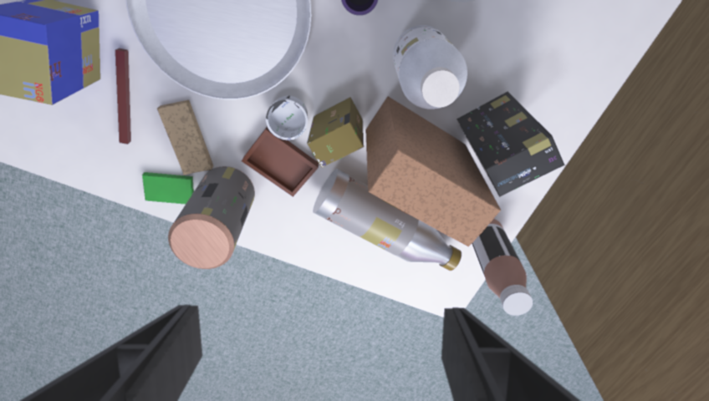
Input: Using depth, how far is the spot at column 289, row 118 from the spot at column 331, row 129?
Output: 9.2 cm
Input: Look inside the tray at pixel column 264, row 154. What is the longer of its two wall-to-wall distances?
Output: 6.5 cm
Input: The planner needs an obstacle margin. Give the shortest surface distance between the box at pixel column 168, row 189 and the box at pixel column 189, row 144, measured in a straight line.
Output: 0.6 cm
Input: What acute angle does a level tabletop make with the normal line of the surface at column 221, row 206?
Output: 0°
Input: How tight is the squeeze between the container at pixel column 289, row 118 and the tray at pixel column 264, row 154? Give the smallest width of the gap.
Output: 0.5 cm
